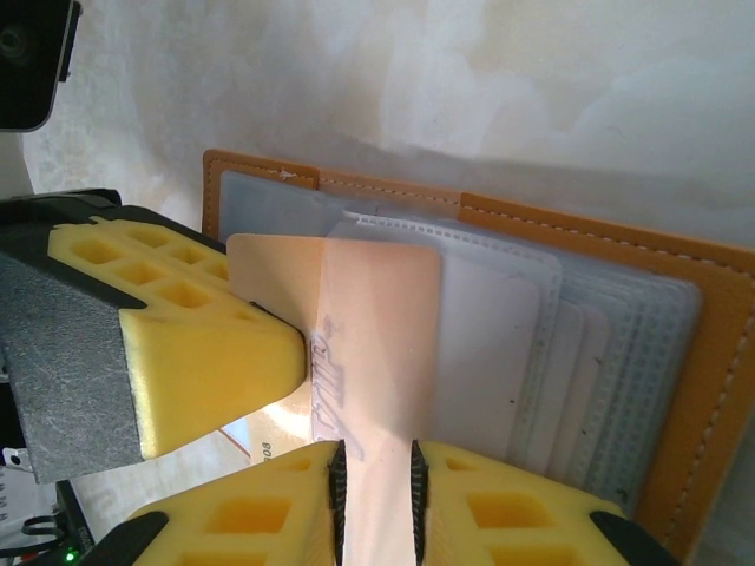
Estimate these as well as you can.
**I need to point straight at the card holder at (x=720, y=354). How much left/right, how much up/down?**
4.9 cm to the right, then 3.5 cm up

